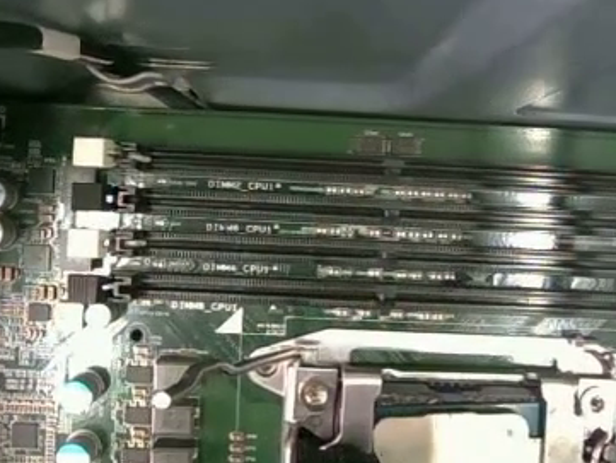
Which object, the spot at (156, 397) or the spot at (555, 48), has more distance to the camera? the spot at (156, 397)
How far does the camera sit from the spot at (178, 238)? 16.6cm
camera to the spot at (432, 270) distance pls 17.1cm
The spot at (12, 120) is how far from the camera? 16.6cm
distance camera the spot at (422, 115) 17.1cm
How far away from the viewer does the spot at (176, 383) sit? 16.6cm
